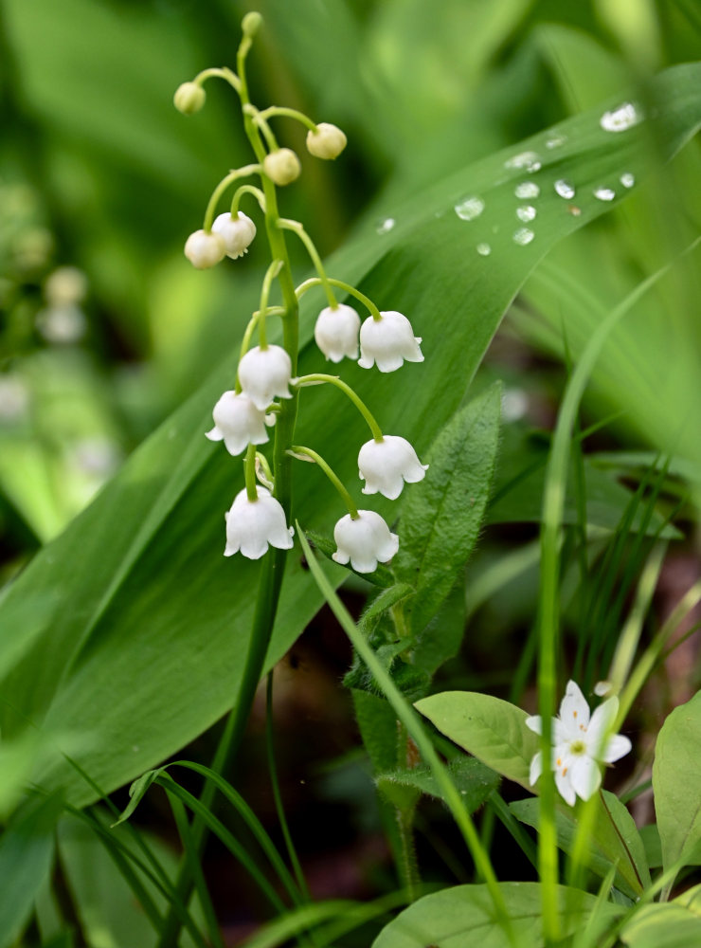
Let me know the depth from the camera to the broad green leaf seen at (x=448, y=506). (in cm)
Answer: 17.7 cm
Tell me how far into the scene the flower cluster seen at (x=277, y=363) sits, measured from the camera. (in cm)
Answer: 15.5 cm
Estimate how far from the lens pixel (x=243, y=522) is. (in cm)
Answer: 16.3 cm
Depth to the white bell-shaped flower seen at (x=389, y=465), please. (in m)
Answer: 0.167 m
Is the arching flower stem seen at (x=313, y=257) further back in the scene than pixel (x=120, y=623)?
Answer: no
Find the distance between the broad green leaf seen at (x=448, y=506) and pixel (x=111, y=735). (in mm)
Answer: 61 mm
